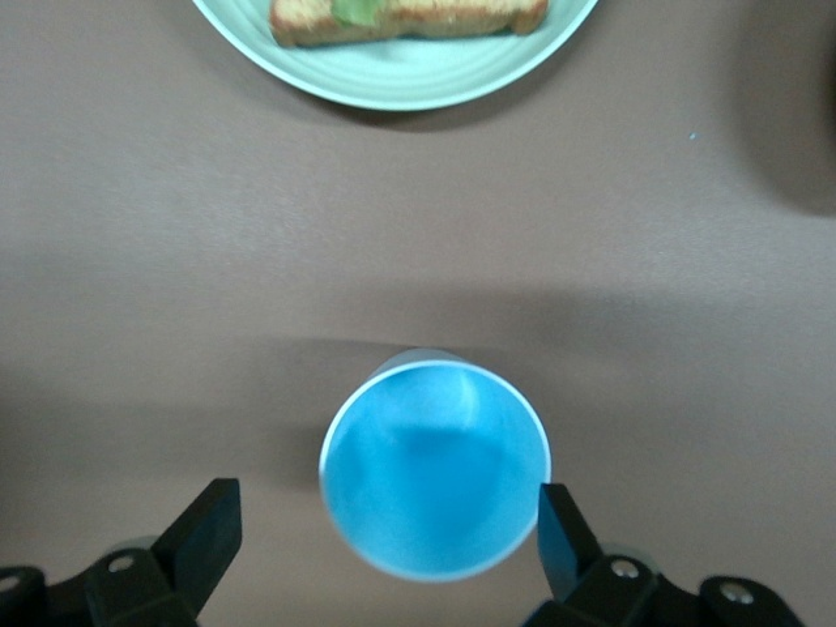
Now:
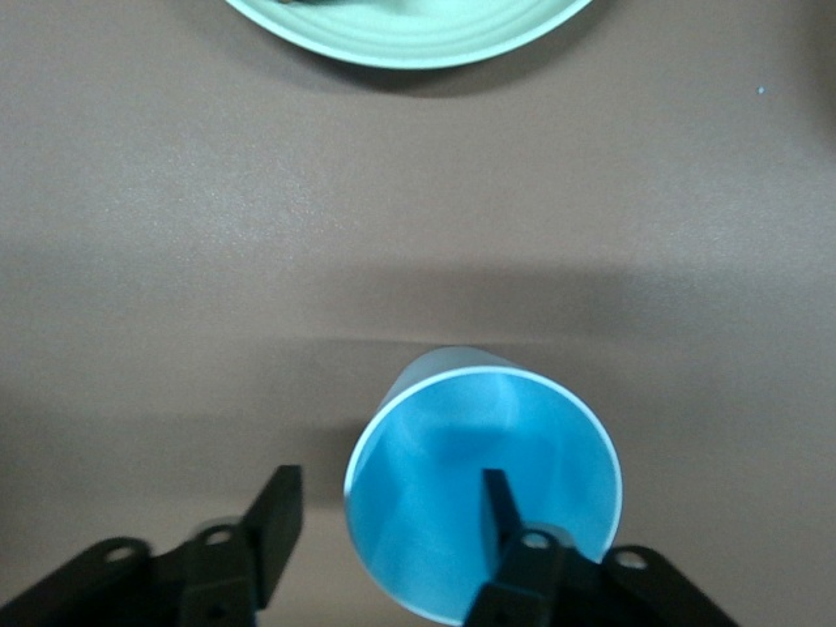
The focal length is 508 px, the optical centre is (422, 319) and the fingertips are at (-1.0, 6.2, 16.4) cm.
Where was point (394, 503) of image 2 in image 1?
[364, 477]
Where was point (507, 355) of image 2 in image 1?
[470, 358]
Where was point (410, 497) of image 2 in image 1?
[380, 476]
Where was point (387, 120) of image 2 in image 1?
[371, 150]
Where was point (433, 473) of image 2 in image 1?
[401, 459]
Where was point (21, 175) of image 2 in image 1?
[46, 185]
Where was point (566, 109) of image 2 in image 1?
[526, 145]
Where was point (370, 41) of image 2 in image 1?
[357, 83]
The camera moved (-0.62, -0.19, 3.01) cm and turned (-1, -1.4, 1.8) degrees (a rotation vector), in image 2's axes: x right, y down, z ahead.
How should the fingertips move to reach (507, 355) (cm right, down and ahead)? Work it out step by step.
In image 1: (470, 358)
Lens distortion: small
With the camera's turn undone = (470, 358) rotated by (1, 1.4, -1.8) degrees = (484, 347)
Parallax in x = 484 - 507 = -23 px
Pixels from centre = 484 - 422 = 62 px
Depth = (focal length × move right - pixels from centre × move ahead) / parallax = (508 × (-0.62) - 62 × 3.01) / (-23) = (-314.96 - 186.62) / (-23) = -501.58 / (-23) = 21.8 cm
Right of the camera = (x - centre x) × depth / focal length = (507 - 422) × 21.8 / 508 = 3.6 cm
Down from the camera = (y - centre y) × depth / focal length = (355 - 319) × 21.8 / 508 = 1.5 cm
Offset = (right, down, depth) - fingertips = (3.6, 1.5, 21.8) - (-1.0, 6.2, 16.4) = (4.6, -4.7, 5.4) cm
Is that point where the fingertips would close? no
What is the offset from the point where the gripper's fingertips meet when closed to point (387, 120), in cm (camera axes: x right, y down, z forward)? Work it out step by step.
In image 1: (371, 150)
Lens distortion: small
With the camera's turn undone = (371, 150) rotated by (1, 1.4, -1.8) degrees = (378, 142)
Parallax in y = 142 - 120 = 22 px
Pixels from centre = 142 - 319 = -177 px
Depth = (focal length × move down - pixels from centre × move ahead) / parallax = (508 × (-0.19) - (-177) × 3.01) / 22 = (-96.52 - (-532.77)) / 22 = 436.25 / 22 = 19.8 cm
Right of the camera = (x - centre x) × depth / focal length = (387 - 422) × 19.8 / 508 = -1.4 cm
Down from the camera = (y - centre y) × depth / focal length = (120 - 319) × 19.8 / 508 = -7.8 cm
Offset = (right, down, depth) - fingertips = (-1.4, -7.8, 19.8) - (-1.0, 6.2, 16.4) = (-0.4, -14.0, 3.4) cm
Is that point where the fingertips would close? no
